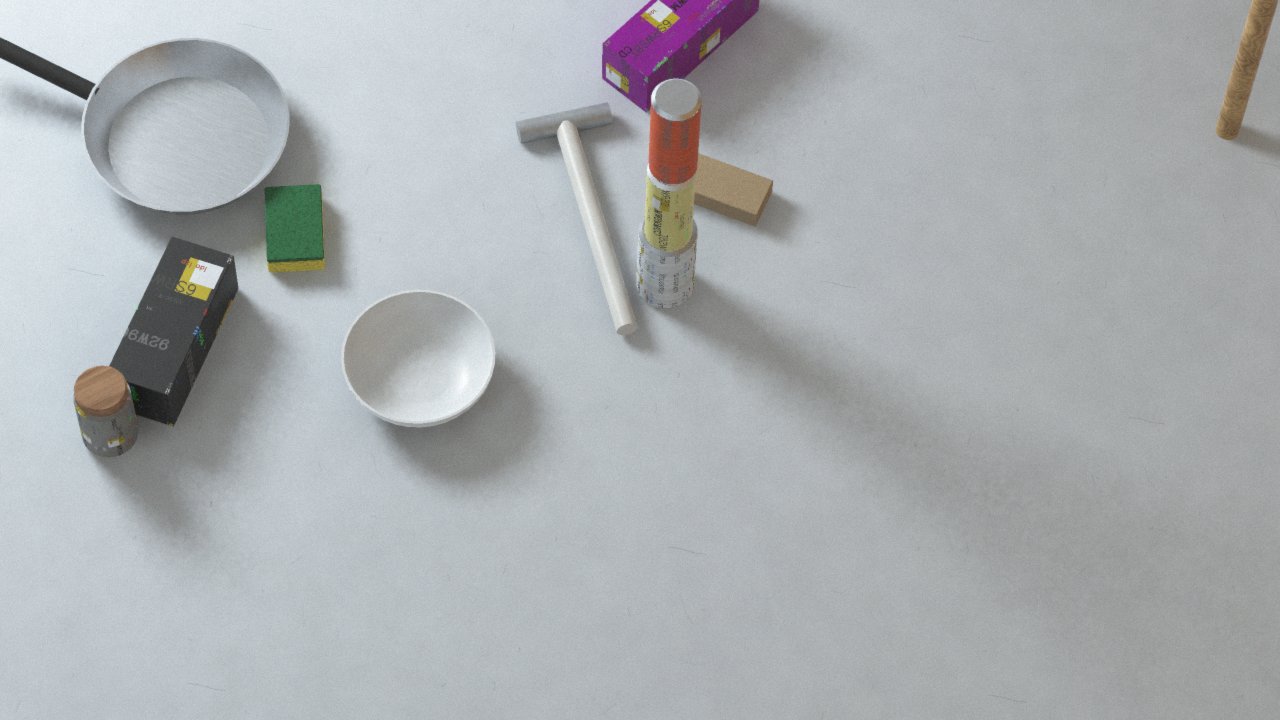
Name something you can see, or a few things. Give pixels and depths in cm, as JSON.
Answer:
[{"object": "box", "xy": [175, 327], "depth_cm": 403.8}, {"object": "can", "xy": [665, 271], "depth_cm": 407.2}]

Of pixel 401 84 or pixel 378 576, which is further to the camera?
pixel 401 84

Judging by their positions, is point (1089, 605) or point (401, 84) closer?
point (1089, 605)

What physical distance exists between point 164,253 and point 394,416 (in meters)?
0.319

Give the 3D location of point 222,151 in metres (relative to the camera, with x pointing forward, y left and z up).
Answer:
(4.235, 0.486, 0.242)

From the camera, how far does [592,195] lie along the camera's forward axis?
4192mm

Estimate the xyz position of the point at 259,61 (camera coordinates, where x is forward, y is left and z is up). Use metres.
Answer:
(4.249, 0.444, 0.348)

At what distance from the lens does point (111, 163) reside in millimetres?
4224

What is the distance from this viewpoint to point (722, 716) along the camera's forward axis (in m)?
3.899

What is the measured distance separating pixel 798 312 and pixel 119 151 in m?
0.812

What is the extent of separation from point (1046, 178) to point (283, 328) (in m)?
0.903

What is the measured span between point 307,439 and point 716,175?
570 millimetres

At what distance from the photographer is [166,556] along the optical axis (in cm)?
397.9

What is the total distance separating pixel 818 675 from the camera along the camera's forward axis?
3.925 m

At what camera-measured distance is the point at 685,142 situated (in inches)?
151.72

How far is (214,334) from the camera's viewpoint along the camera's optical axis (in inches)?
161.70

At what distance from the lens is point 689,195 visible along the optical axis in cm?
395.4
